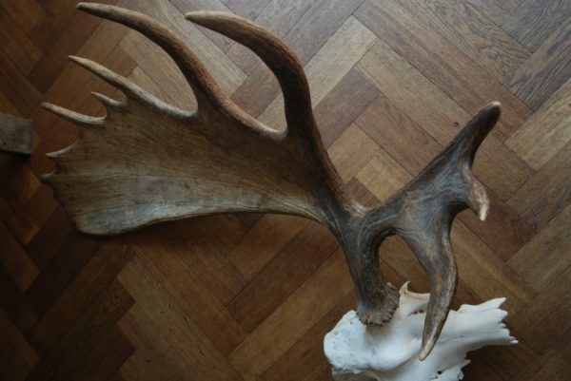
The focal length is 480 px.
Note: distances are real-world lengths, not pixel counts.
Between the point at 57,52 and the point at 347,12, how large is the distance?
101 cm

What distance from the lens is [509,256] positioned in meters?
1.25

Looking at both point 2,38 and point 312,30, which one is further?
point 2,38

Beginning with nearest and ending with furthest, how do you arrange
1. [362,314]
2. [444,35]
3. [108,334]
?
[362,314] → [444,35] → [108,334]

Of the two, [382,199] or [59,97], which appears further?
[59,97]

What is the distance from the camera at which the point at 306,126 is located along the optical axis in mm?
1023

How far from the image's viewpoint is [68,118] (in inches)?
53.9

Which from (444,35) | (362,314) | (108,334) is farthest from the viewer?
(108,334)

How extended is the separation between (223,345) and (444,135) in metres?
0.89

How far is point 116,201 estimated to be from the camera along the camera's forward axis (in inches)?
56.0

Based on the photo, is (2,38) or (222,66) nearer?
(222,66)

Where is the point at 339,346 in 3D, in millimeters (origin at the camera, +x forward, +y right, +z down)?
(1135, 126, 367)

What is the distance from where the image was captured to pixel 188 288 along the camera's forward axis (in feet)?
4.90

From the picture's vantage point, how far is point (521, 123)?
1.26m

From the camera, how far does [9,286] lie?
171 cm

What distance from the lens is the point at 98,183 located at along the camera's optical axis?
1.42 metres

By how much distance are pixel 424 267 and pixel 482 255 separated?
44 centimetres

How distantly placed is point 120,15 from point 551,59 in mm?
1050

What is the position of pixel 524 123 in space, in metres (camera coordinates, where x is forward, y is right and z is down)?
(1.25, 0.62, -0.17)

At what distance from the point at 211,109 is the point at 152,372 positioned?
90cm

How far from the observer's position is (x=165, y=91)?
1.52 metres

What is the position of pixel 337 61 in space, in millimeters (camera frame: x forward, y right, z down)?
(1382, 148, -370)

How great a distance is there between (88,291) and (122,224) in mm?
327
